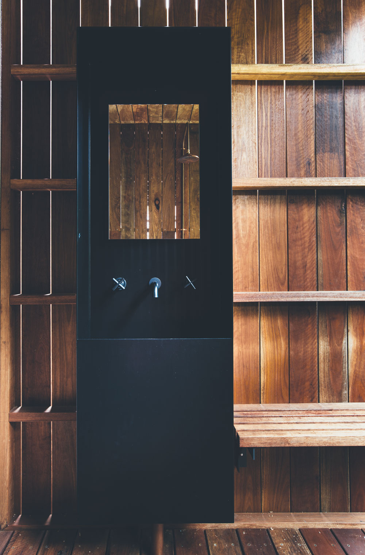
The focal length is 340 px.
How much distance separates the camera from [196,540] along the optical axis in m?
1.58

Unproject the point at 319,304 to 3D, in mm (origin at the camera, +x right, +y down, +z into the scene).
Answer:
(727, 143, 1798)

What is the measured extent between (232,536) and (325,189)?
1785 mm

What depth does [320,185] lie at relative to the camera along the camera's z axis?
1.71 metres

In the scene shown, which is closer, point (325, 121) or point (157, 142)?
point (157, 142)

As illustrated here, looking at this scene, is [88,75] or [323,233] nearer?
[88,75]

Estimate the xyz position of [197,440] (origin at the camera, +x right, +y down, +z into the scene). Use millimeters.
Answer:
(58, 622, 1295)

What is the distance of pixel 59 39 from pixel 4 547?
97.7 inches

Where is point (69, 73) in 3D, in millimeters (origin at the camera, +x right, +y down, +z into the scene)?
(-557, -1004, 1667)

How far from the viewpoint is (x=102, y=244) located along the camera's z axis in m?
1.39

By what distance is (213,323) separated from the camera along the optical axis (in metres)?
1.39

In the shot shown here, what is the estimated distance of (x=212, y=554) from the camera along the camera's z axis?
149cm

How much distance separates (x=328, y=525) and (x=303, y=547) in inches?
9.1

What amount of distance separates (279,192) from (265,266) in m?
0.40

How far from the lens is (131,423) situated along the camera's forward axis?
50.8 inches

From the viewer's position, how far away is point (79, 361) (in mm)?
1284

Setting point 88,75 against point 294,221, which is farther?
point 294,221

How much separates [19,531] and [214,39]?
239 centimetres

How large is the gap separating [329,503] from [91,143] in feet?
6.94

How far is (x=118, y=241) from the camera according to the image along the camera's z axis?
54.6 inches

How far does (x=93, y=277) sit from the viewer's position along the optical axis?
4.56 feet
